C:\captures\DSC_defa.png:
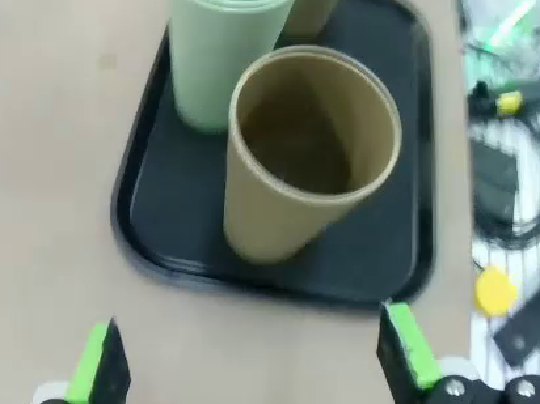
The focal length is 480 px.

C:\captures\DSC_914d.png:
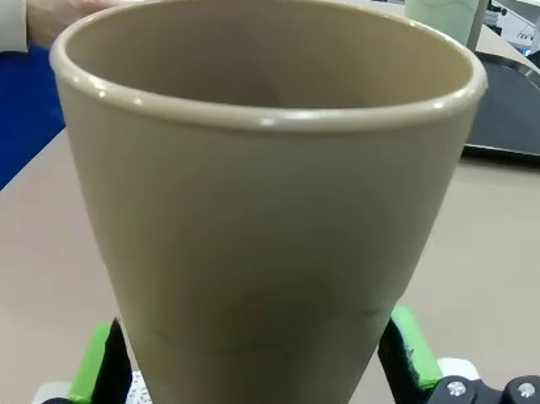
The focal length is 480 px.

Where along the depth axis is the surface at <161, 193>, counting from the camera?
2.5 in

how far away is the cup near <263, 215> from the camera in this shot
2.5 in

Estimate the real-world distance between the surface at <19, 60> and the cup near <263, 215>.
19.3 in

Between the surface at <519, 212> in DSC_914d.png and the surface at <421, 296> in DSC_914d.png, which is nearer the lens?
the surface at <421, 296> in DSC_914d.png

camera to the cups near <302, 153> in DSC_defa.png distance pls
12.8 in

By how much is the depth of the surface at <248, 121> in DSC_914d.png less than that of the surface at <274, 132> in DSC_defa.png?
10.1 in

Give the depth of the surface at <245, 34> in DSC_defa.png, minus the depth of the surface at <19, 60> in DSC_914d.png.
-7.1 in

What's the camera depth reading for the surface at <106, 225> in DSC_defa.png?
13.7 in

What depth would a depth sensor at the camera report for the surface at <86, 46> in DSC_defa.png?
15.6 in

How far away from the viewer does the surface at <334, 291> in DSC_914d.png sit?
3.1 in

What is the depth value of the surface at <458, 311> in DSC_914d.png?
9.6 in

